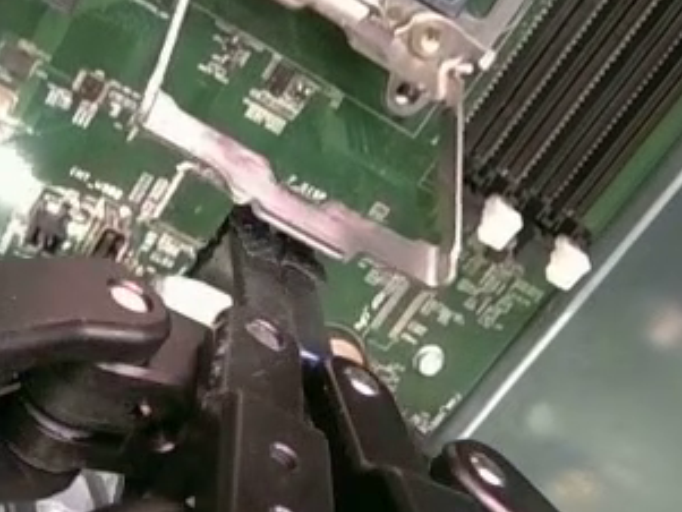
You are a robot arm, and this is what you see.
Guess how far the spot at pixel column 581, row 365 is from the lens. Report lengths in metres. It's 0.219 metres away.
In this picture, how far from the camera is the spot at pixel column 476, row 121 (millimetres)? About 210 millimetres from the camera.
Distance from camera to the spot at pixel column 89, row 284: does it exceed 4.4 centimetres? Yes.
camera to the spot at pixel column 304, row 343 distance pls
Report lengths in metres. The camera is 0.137 metres from the spot at pixel column 304, row 343.
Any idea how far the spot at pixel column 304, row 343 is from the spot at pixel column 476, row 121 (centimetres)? Best guess: 9.1 centimetres.
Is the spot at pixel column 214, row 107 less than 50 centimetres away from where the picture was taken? Yes.
